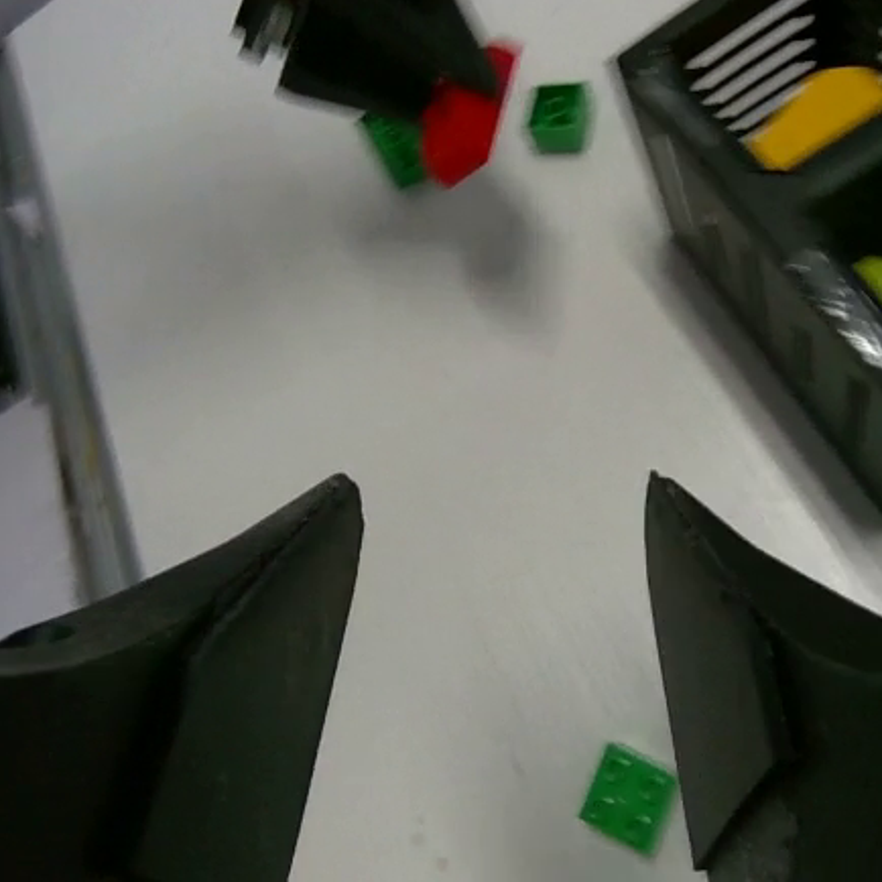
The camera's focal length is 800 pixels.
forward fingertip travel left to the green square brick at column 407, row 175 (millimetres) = 331
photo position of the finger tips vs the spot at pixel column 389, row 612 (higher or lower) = higher
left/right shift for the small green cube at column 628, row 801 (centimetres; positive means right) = 4.3
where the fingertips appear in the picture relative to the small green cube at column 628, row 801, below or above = above
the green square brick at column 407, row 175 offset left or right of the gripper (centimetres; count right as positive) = -7.5
